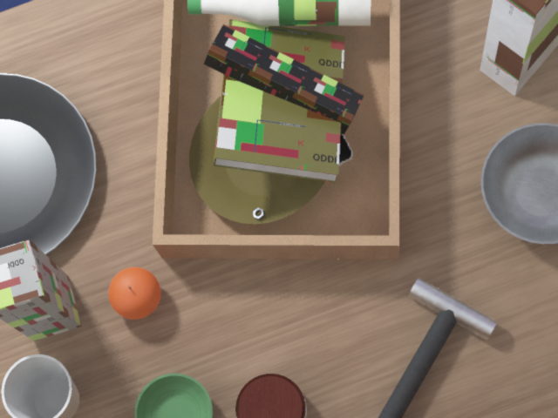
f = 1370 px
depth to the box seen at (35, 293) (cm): 154
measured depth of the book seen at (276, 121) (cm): 167
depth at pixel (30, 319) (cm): 161
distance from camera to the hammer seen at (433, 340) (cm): 166
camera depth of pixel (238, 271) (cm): 173
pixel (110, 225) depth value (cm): 176
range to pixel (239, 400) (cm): 165
